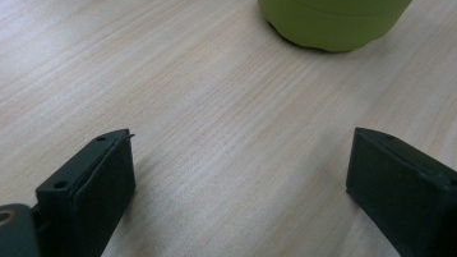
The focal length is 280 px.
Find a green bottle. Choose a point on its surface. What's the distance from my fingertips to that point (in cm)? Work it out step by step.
Where the fingertips would meet: pixel (243, 142), depth ≈ 11.4 cm
Green bottle: pixel (337, 3), depth ≈ 10.8 cm
Ahead = object depth - fingertip depth = 10.8 - 11.4 = -0.6 cm
Right of the fingertips ≈ 3.7 cm
Down from the fingertips ≈ -5.5 cm
Total distance = √(ahead² + right² + down²) = √((-0.6)² + 3.7² + (-5.5)²) = 6.7 cm
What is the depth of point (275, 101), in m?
0.122
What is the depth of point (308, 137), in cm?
11.4
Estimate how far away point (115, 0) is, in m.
0.154
